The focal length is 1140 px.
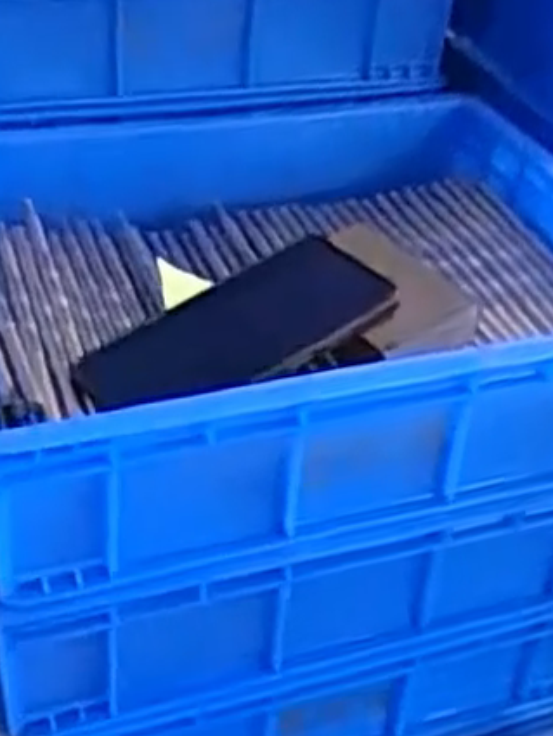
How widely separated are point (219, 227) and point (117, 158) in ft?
0.307

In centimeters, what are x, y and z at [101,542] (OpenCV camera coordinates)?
(-8.4, 8.4, 54.8)

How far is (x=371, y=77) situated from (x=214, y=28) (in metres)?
0.128

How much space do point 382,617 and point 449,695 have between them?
0.412 feet

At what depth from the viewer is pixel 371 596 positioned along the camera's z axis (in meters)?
0.642

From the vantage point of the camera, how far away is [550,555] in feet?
2.254

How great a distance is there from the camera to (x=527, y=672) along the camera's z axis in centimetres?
76.5

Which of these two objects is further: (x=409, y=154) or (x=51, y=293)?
(x=409, y=154)

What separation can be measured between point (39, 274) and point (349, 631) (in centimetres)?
27.0

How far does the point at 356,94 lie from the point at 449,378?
0.353 meters

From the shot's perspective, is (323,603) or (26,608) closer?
(26,608)

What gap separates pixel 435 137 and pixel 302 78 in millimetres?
107

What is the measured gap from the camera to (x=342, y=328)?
580mm

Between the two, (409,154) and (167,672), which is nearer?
(167,672)

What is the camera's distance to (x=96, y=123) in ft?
2.489

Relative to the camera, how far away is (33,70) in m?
0.770

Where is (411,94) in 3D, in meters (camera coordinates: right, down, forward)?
(0.101, -0.204, 0.843)

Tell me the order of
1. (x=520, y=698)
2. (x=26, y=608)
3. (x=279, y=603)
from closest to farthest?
(x=26, y=608), (x=279, y=603), (x=520, y=698)

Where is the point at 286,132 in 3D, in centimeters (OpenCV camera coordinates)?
(0.7, -16.7, 80.3)

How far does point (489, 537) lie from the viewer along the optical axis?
0.648m

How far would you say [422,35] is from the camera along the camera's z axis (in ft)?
2.662

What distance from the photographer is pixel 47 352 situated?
59.7cm

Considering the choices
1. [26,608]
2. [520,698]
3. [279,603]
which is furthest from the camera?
[520,698]
